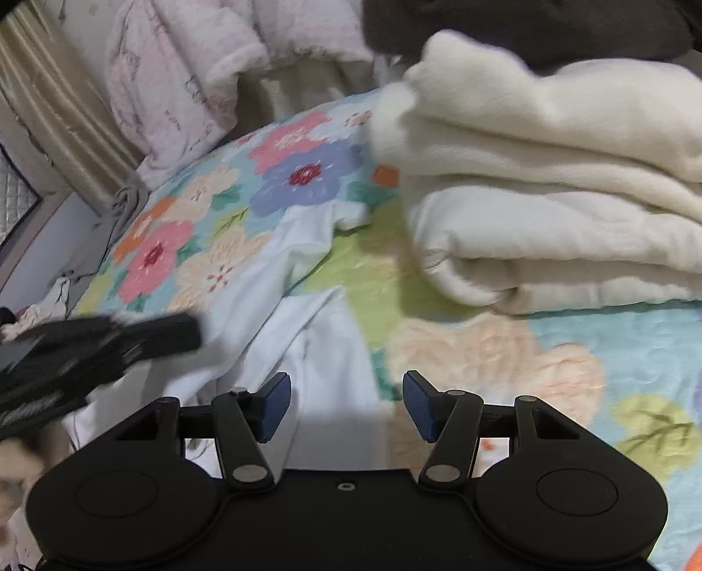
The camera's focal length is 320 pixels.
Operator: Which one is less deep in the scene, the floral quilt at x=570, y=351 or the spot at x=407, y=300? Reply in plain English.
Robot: The floral quilt at x=570, y=351, by the look of it.
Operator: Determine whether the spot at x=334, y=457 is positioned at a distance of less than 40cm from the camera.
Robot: Yep.
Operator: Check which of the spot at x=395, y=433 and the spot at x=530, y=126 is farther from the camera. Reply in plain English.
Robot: I think the spot at x=395, y=433.
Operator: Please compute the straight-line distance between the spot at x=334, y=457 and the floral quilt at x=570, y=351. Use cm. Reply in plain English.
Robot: They're about 14.5cm apart.
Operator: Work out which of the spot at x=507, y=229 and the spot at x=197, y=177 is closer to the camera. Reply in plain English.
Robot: That would be the spot at x=507, y=229.
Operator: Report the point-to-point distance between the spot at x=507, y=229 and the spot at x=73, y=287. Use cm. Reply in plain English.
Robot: Best guess: 80.0cm.
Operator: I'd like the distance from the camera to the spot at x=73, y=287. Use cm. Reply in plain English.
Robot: 55.0cm.
